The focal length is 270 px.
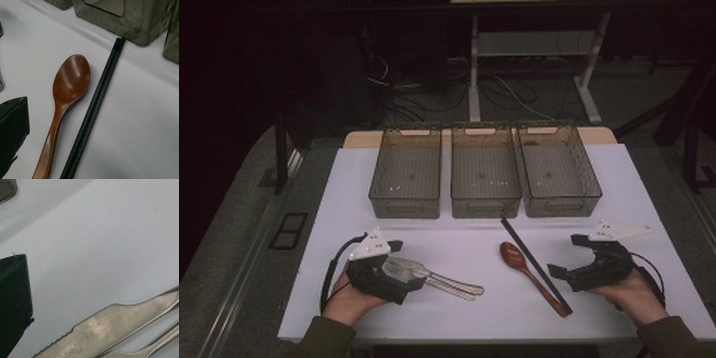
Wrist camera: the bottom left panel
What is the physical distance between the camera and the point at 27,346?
0.148 meters

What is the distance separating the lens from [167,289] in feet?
0.536

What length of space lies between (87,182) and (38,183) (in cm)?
3.9

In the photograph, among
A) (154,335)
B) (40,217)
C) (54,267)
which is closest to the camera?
(154,335)

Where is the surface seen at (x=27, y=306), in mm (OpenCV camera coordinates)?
(-18, 11, 87)

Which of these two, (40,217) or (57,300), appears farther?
(40,217)

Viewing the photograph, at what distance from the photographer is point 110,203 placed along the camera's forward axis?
0.208m

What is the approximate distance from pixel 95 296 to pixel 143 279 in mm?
32

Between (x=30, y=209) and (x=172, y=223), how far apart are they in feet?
0.345

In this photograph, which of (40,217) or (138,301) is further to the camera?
(40,217)

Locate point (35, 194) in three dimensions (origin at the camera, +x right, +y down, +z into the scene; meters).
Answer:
(-0.041, -0.057, 0.214)

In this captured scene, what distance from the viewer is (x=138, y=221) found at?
196 mm

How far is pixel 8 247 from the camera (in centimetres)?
18.5

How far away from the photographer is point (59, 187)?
219 mm

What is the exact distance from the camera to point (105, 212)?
7.98 inches

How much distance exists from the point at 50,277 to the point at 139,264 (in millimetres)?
57

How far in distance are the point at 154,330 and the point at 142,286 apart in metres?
0.029

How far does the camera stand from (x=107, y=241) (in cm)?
18.6

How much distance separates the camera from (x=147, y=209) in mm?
203

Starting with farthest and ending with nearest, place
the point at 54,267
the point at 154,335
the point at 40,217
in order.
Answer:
the point at 40,217 > the point at 54,267 > the point at 154,335

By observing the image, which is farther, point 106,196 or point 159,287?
point 106,196

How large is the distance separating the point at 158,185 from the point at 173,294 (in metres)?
0.105

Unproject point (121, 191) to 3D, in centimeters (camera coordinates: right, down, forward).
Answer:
(2.6, -6.2, 21.5)
